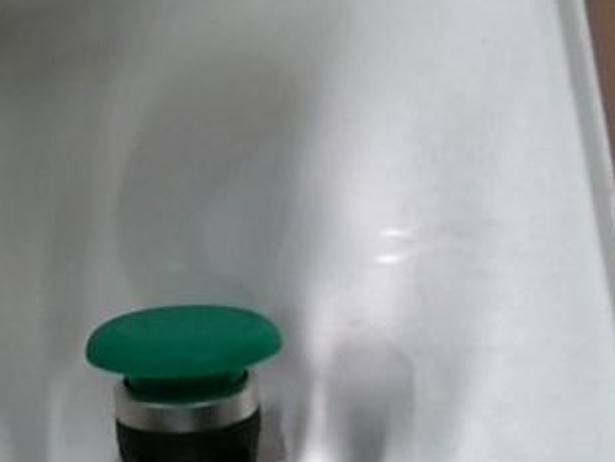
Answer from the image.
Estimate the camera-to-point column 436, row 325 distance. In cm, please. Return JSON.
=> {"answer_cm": 18.3}
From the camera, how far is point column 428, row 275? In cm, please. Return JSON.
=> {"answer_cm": 18.2}
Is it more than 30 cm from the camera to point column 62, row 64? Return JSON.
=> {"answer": false}
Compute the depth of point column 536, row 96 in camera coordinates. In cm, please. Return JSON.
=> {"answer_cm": 18.4}
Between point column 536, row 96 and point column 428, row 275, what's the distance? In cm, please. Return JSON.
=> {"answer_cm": 4.9}
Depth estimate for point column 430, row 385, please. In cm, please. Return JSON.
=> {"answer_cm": 18.3}
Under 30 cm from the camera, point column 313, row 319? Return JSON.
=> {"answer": true}
